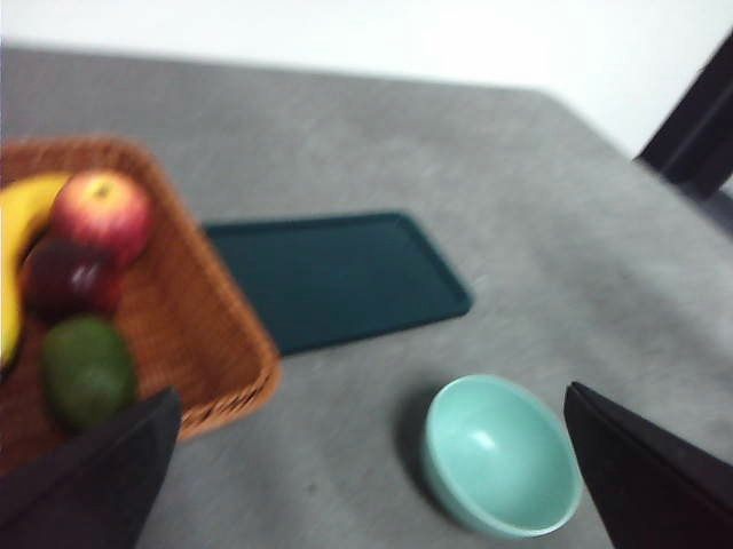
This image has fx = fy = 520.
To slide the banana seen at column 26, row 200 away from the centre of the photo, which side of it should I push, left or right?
right

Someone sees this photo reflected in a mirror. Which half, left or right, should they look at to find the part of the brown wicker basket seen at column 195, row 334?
right

